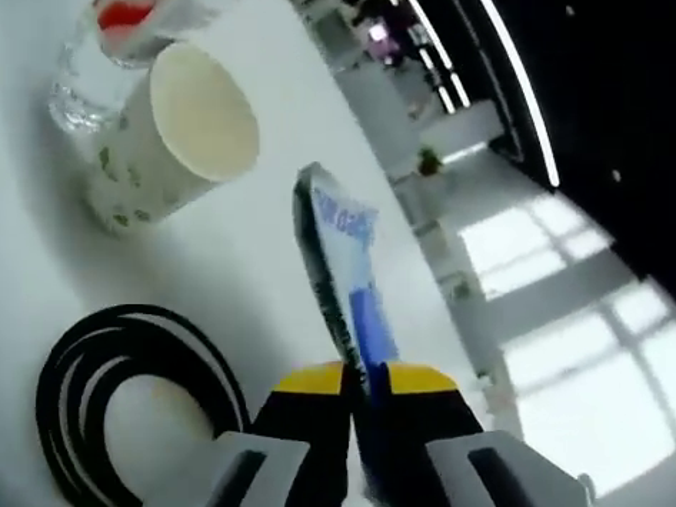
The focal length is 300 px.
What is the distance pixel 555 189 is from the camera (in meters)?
3.770

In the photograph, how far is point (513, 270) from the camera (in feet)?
10.147

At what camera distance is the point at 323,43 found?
6.085 ft

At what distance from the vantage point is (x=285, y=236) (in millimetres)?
294

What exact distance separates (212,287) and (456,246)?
3.746 meters

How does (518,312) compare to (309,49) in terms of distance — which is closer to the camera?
(309,49)

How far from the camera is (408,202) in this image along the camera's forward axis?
3178 millimetres

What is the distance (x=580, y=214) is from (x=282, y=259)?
4351 mm

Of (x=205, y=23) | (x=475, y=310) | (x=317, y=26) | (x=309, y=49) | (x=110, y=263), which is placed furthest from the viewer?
(x=475, y=310)

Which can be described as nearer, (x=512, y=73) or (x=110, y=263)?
(x=110, y=263)

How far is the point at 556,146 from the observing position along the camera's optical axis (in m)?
3.274

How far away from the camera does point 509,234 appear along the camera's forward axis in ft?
11.753

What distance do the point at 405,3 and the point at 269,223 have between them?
3378 mm

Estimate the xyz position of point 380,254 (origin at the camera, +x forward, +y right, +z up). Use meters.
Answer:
(0.571, 0.081, -0.003)

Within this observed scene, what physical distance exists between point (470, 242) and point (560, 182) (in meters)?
1.835

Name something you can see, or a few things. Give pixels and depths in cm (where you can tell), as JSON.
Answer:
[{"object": "paper cup", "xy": [172, 139], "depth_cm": 8.9}, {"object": "wipes pack", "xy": [348, 264]}, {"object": "red label", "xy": [123, 17]}, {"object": "coiled black cable", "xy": [119, 403]}]

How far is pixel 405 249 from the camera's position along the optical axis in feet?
2.640

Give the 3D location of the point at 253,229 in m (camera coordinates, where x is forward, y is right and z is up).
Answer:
(0.251, -0.072, 0.020)
